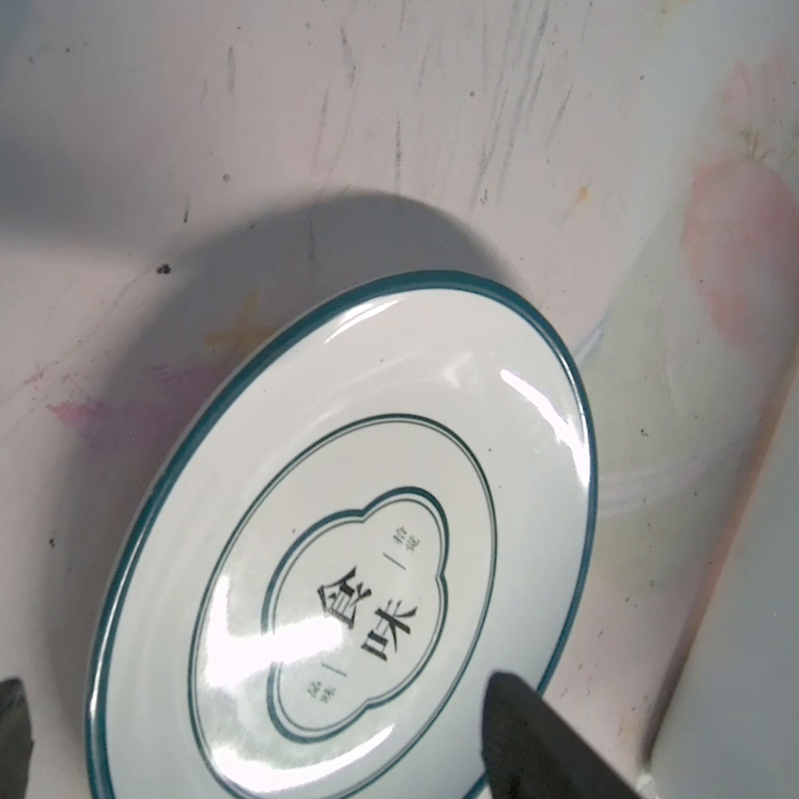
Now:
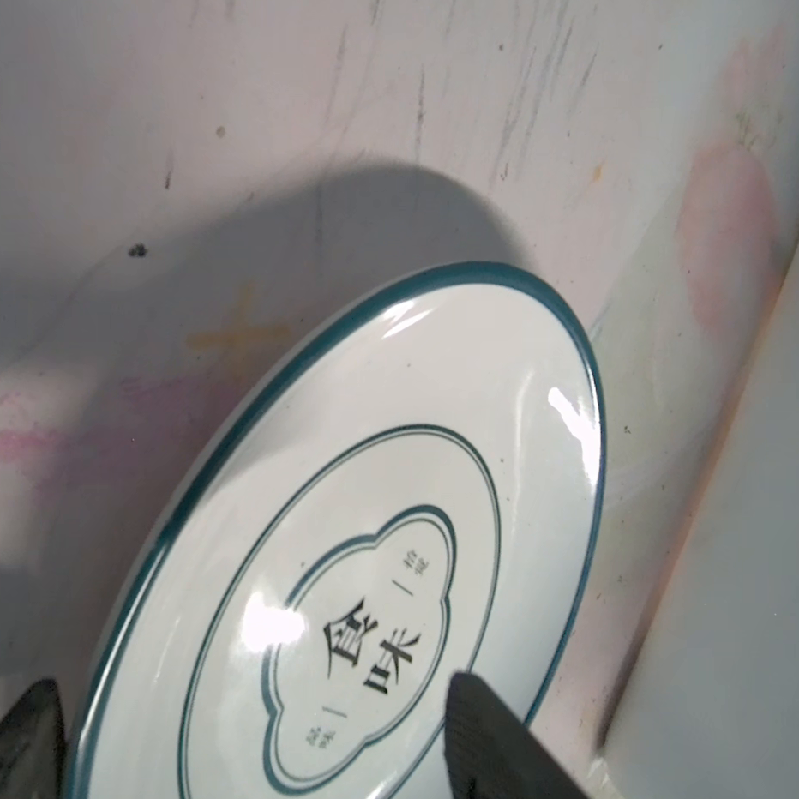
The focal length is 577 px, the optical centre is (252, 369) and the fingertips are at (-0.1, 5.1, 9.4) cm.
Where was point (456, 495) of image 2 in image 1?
[444, 480]
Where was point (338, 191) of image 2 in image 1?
[326, 218]
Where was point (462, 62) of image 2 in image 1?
[435, 109]
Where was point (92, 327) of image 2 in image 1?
[130, 326]
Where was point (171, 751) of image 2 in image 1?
[180, 683]
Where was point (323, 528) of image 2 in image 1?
[310, 501]
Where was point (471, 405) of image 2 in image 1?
[450, 398]
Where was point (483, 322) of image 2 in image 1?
[447, 323]
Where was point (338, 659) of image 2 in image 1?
[334, 621]
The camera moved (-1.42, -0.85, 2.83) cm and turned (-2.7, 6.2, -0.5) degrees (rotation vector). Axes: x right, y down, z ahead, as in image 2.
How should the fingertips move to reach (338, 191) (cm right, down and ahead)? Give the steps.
In image 1: (326, 218)
Lens distortion: small
With the camera's turn undone = (326, 218) rotated by (2.7, -6.2, 0.5) degrees = (265, 190)
Parallax in x = 265 − 338 = -73 px
Pixels from centre = 265 − 252 = 13 px
Depth = (focal length × move right − pixels from centre × move ahead) / parallax = (577 × (-1.42) − 13 × 2.83) / (-73) = (-819.34 − 36.79) / (-73) = -856.13 / (-73) = 11.7 cm
Right of the camera ≈ 1.7 cm
Down from the camera ≈ -3.4 cm
From the fingertips = (right, down, depth) − fingertips = (1.7, -3.4, 11.7) − (-0.1, 5.1, 9.4) = (1.8, -8.5, 2.3) cm
Between the fingers? no
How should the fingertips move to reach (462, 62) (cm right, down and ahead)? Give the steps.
In image 1: (435, 109)
Lens distortion: small
With the camera's turn undone = (435, 109) rotated by (2.7, -6.2, 0.5) degrees = (374, 85)
Parallax in x = 374 − 462 = -88 px
Pixels from centre = 374 − 252 = 122 px
Depth = (focal length × move right − pixels from centre × move ahead) / parallax = (577 × (-1.42) − 122 × 2.83) / (-88) = (-819.34 − 345.26) / (-88) = -1164.6 / (-88) = 13.2 cm
Right of the camera ≈ 4.8 cm
Down from the camera ≈ -6.6 cm
From the fingertips = (right, down, depth) − fingertips = (4.8, -6.6, 13.2) − (-0.1, 5.1, 9.4) = (4.9, -11.7, 3.8) cm
Between the fingers? no
